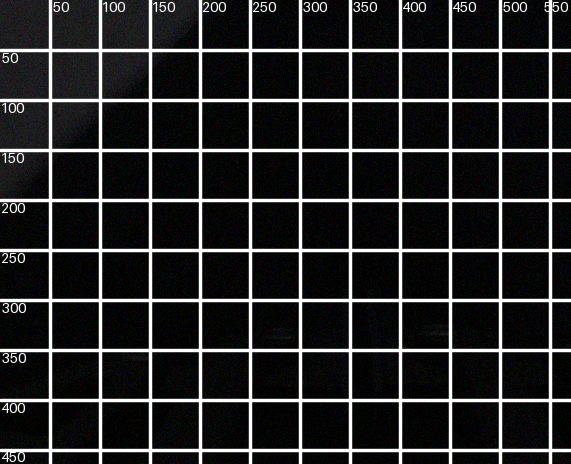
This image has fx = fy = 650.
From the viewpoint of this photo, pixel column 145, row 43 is 0.388 m away.
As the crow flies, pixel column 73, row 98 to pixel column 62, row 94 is 0.009 m.
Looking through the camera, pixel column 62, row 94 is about 0.363 m away.
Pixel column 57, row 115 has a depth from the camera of 0.350 m.
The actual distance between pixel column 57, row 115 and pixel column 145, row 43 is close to 0.076 m.
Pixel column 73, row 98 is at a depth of 0.360 m.
